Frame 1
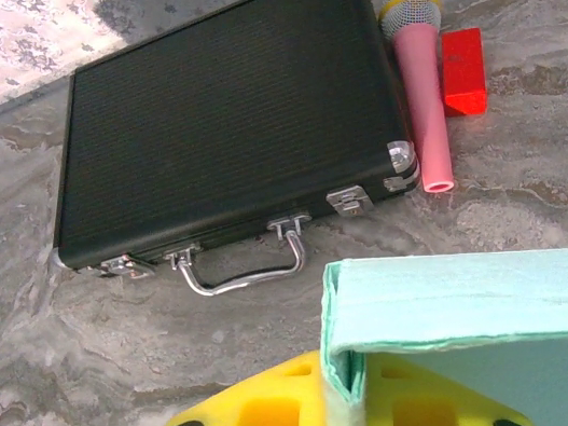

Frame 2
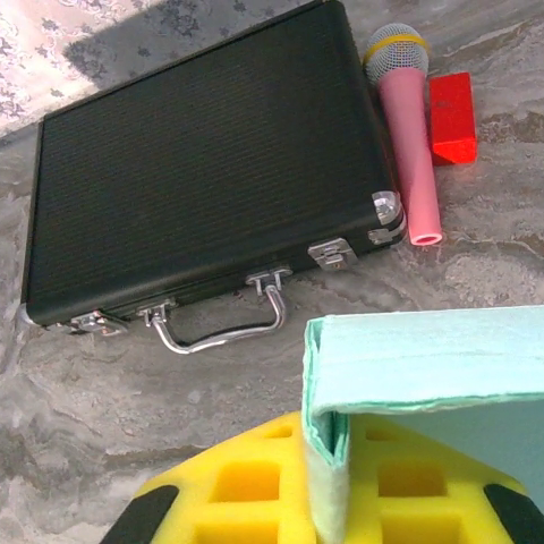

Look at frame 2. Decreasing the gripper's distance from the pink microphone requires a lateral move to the right.
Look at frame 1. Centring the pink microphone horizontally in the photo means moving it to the left.
